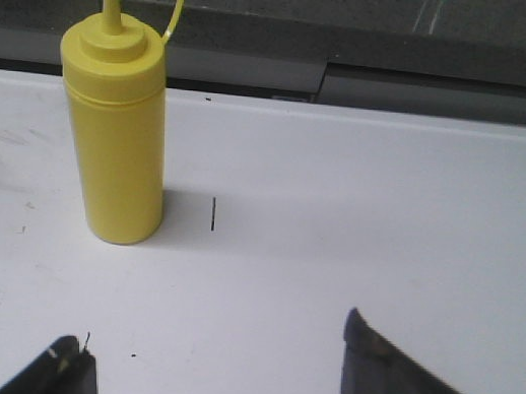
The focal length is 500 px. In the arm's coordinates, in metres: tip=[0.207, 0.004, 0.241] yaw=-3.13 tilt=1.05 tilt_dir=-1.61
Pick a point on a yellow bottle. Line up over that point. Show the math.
Yellow bottle: pixel (113, 53)
Going straight down, the gripper lands: below the picture
Gap right in the picture ≈ -0.051 m
Gap up in the picture ≈ 0.205 m
Picture right, in the arm's axes = (cos(yaw), sin(yaw)) = (cos(-3.13), sin(-3.13)) = (-1.000, -0.012)
Picture up, in the arm's axes = (-sin(yaw), cos(yaw)) = (0.012, -1.000)
Move = gap right × picture right + gap up × picture up = -0.051 × (-1.000, -0.012) + 0.205 × (0.012, -1.000) = (0.053, -0.204) m
New position = tip + move = (0.207, 0.004) + (0.053, -0.204) = (0.260, -0.200) m
Length of the move = √(0.053² + (-0.204)²) = 0.211 m
Already lined up (within 0.02 m)? 0.211 ≥ 0.02, so no
